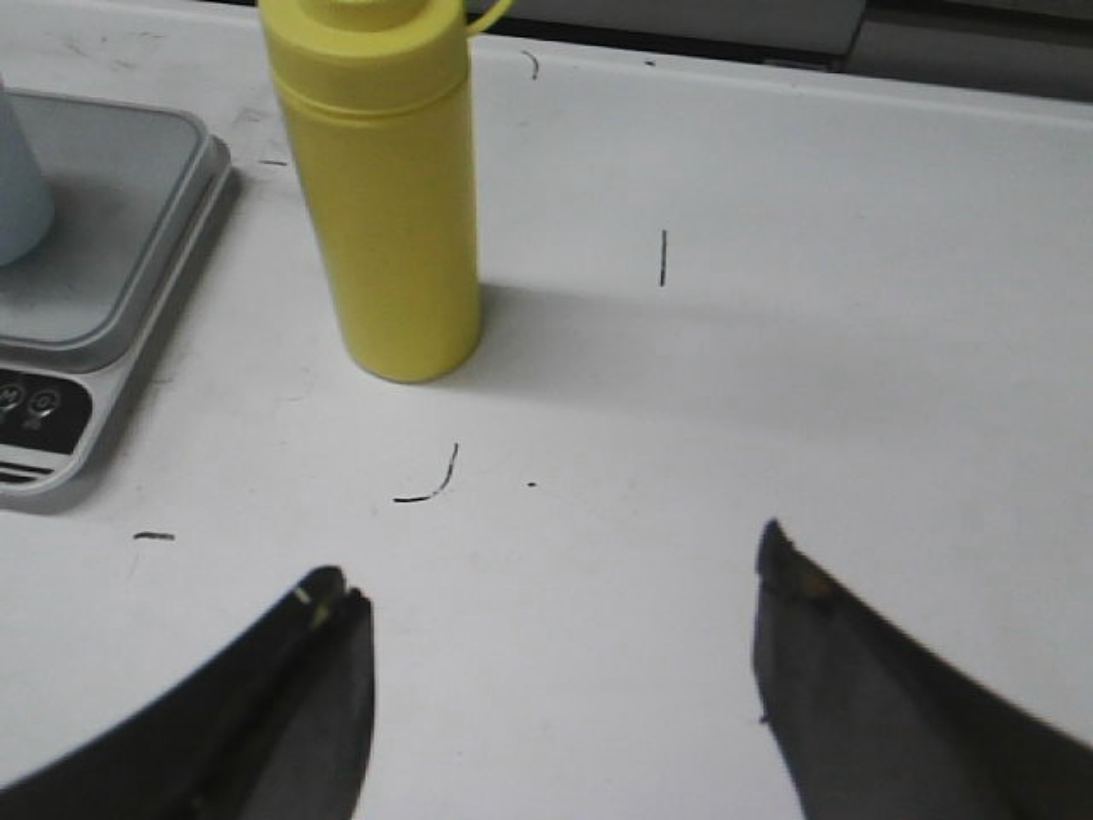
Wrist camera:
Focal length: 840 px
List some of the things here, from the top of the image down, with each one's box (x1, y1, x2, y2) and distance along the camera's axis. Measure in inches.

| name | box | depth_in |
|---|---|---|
| yellow bottle | [260, 0, 511, 383] | 9.9 |
| silver kitchen scale | [0, 91, 232, 501] | 14.8 |

